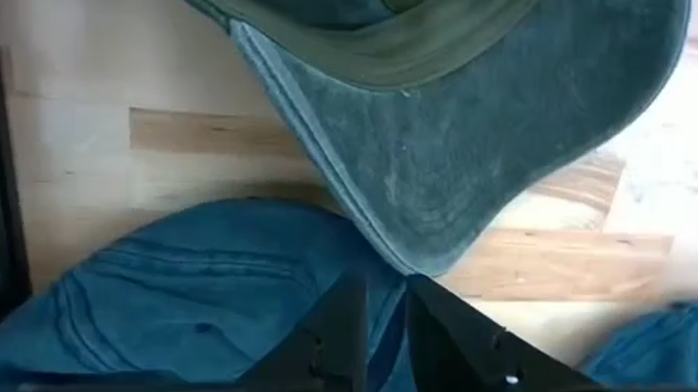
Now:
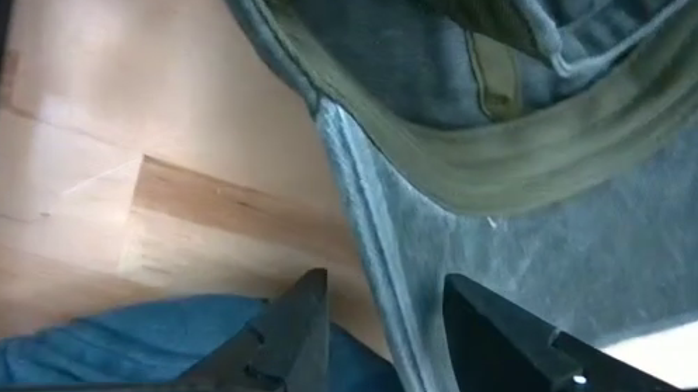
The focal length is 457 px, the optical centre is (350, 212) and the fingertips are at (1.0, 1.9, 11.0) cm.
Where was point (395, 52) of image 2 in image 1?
out of view
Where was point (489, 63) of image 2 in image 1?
out of view
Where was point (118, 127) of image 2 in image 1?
[103, 89]
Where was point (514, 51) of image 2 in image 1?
out of view
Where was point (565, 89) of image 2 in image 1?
out of view
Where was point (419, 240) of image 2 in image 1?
[336, 110]
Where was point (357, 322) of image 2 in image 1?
[321, 198]
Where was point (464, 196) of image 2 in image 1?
[378, 76]
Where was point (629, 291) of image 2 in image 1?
[544, 130]
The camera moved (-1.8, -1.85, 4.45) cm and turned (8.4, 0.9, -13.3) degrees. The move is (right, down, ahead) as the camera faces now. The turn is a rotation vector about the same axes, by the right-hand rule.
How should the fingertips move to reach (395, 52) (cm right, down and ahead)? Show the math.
In image 1: out of view, so can't triangulate
Estimated depth ≈ 14.7 cm
Right of the camera = (x - centre x) · depth / focal length = (395 - 350) · 14.7 / 457 = 1.4 cm
Down from the camera = (y - centre y) · depth / focal length = (52 - 212) · 14.7 / 457 = -5.1 cm
Offset = (right, down, depth) - fingertips = (1.4, -5.1, 14.7) - (1.0, 1.9, 11.0) = (0.4, -7.0, 3.7) cm
Would closing now pinch that exact spot? no
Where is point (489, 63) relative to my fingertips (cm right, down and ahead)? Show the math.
In image 1: out of view, so can't triangulate
Estimated depth ≈ 15.0 cm
Right of the camera = (x - centre x) · depth / focal length = (489 - 350) · 15.0 / 457 = 4.6 cm
Down from the camera = (y - centre y) · depth / focal length = (63 - 212) · 15.0 / 457 = -4.9 cm
Offset = (right, down, depth) - fingertips = (4.6, -4.9, 15.0) - (1.0, 1.9, 11.0) = (3.6, -6.8, 4.0) cm
Would closing now pinch that exact spot? no
